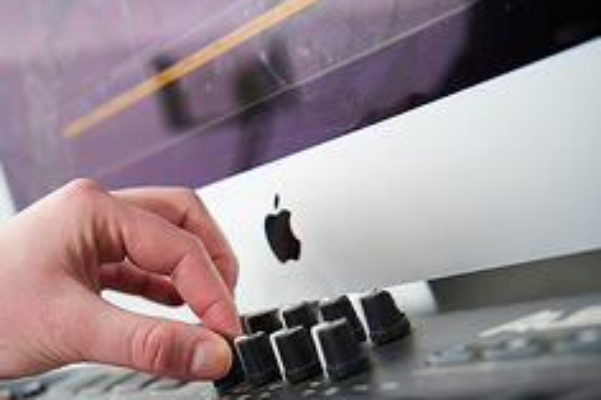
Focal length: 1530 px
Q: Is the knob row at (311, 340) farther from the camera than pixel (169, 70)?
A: No.
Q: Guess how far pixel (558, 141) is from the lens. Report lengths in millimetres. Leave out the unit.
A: 470
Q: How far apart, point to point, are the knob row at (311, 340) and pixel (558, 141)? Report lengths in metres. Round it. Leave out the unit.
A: 0.10
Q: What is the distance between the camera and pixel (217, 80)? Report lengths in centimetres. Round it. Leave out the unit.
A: 61
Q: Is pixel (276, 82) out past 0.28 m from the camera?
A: Yes.
